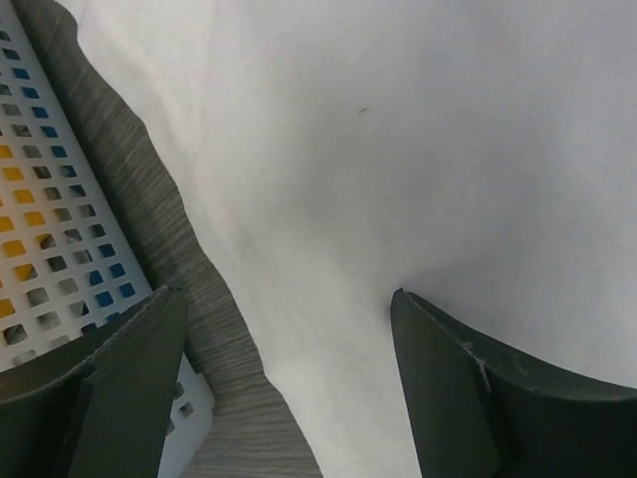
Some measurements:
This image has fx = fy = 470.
(1) Pixel (152, 55) — depth?
Solution: 0.185 m
(2) Which of pixel (454, 364) and pixel (635, 318) is the camera farther from?
Solution: Pixel (635, 318)
(3) I need the actual distance from pixel (152, 55) to pixel (594, 199), not the on-screen one.
Solution: 0.164 m
(4) So how far away from us is pixel (431, 266) in this picture?
Solution: 0.145 m
(5) How far does pixel (541, 281) lie from the point of view of this shot?
Solution: 0.128 m
